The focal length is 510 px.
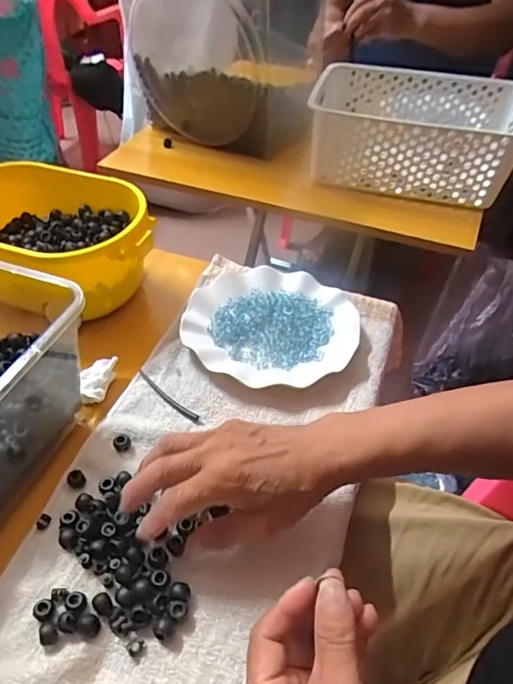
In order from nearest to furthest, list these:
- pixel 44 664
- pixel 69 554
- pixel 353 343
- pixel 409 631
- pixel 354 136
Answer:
pixel 44 664 → pixel 69 554 → pixel 409 631 → pixel 353 343 → pixel 354 136

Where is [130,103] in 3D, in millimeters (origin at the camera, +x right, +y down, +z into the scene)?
(-365, -662, 1496)

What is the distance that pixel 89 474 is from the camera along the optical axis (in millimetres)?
419

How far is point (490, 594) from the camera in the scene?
16.77 inches

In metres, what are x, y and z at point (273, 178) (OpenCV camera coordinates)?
(0.022, -0.265, 0.892)

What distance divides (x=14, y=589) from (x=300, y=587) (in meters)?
0.219

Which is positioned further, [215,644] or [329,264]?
[329,264]

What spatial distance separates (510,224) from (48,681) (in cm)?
181.9

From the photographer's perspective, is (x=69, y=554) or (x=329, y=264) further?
(x=329, y=264)

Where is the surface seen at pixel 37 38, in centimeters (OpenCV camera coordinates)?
(-51.6, -69.5, 122.9)

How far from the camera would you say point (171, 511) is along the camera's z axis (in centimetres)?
33.4

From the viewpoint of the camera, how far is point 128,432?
1.489 ft

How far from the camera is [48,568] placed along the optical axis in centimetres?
36.1

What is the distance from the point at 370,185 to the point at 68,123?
1750mm

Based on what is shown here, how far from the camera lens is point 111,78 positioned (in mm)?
1728

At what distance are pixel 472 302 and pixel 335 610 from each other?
3.067 ft

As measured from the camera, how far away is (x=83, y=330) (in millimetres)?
564

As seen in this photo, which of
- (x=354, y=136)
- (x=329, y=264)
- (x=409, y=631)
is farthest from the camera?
(x=329, y=264)

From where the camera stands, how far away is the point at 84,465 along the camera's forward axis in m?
0.422

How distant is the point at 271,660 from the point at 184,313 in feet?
1.172

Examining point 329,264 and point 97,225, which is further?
point 329,264

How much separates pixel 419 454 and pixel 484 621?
0.178 meters

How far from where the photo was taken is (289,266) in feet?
4.753
